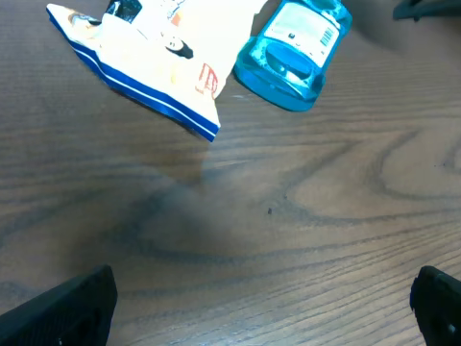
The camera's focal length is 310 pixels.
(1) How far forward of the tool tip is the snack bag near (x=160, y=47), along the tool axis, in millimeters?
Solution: 150 millimeters along the approach axis.
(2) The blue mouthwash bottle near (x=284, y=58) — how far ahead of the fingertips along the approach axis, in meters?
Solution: I'd say 0.205 meters.
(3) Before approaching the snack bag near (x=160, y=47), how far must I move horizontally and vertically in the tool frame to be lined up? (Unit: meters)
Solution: The gripper should go 0.067 meters to the left and 0.057 meters up.
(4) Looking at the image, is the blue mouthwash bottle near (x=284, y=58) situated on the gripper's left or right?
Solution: For the blue mouthwash bottle near (x=284, y=58), it's right.
